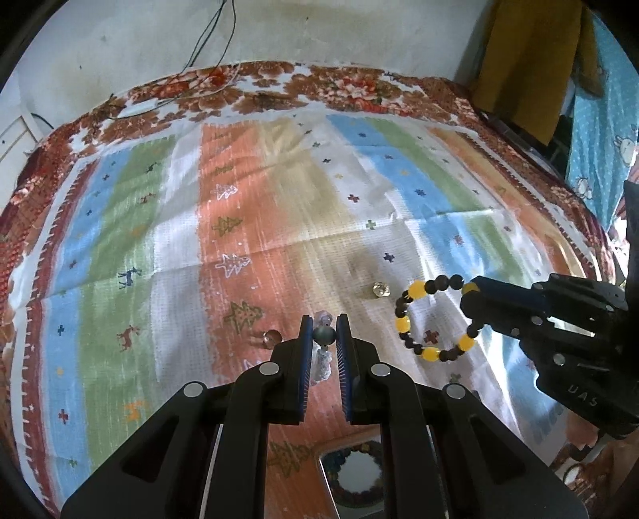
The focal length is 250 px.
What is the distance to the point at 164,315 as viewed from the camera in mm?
224

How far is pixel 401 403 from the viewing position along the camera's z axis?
2.42 inches

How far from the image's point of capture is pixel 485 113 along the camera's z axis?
2.674ft

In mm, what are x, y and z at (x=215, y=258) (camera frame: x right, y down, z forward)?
(-132, -6, 281)

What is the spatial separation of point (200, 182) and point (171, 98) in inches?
20.20

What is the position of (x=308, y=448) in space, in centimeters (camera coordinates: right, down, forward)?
(-1.4, 16.7, 17.6)

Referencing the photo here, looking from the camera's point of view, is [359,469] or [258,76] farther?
[258,76]

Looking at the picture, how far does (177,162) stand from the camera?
0.377m

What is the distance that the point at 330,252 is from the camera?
1.014ft

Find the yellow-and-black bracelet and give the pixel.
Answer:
(433, 315)

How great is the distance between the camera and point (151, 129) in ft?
1.504

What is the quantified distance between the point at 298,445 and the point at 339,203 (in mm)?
317

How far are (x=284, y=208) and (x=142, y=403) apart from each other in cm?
30.5

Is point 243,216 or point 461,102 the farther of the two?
point 461,102

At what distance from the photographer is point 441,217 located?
0.383 meters

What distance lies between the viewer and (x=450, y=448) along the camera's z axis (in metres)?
0.047

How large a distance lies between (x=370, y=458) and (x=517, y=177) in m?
0.901

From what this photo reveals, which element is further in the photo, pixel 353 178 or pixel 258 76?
pixel 258 76

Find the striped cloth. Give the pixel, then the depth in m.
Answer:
[279, 199], 0.353 m
